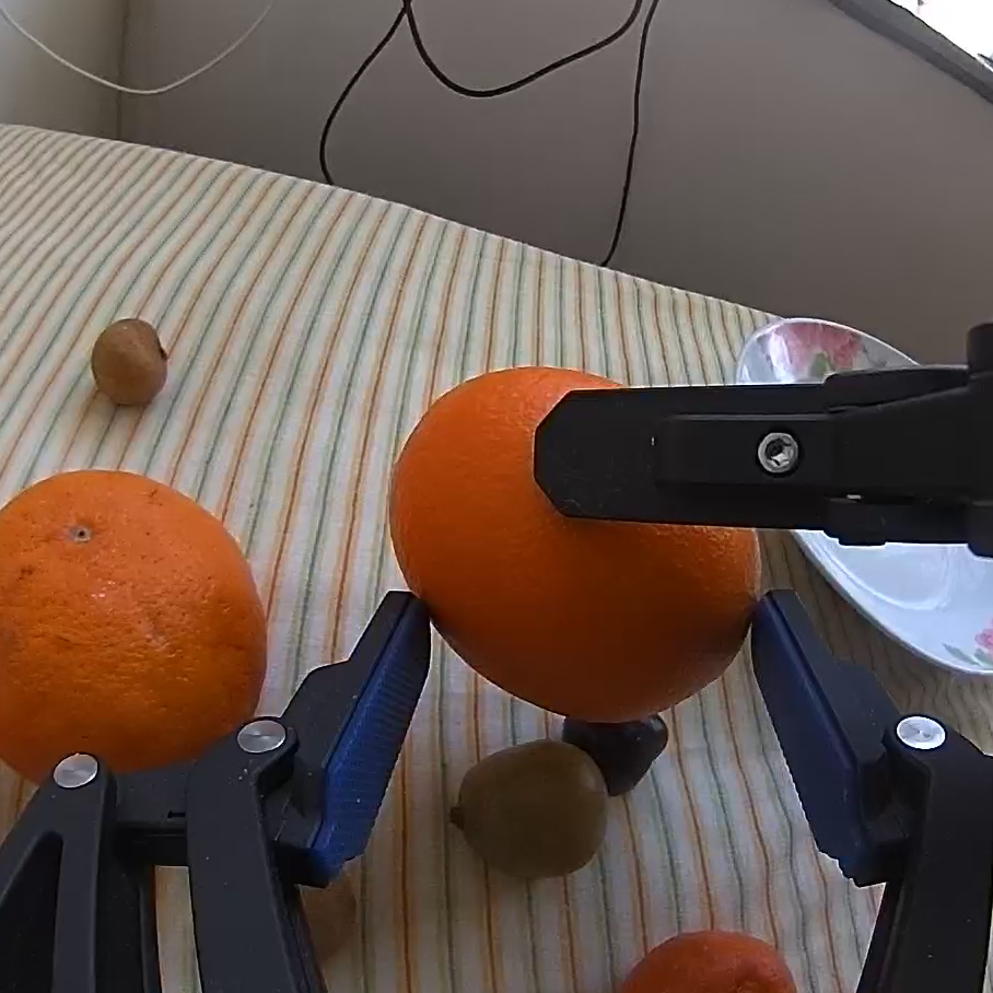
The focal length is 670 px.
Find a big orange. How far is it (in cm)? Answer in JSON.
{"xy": [607, 621], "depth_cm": 10.2}
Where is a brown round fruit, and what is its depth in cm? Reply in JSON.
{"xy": [528, 809], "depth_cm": 12.0}
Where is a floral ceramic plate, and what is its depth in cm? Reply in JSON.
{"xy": [966, 611], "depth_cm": 23.2}
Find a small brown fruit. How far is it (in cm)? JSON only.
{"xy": [127, 360], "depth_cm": 16.3}
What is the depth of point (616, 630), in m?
0.102
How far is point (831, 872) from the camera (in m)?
0.151
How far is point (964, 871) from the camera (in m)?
0.049
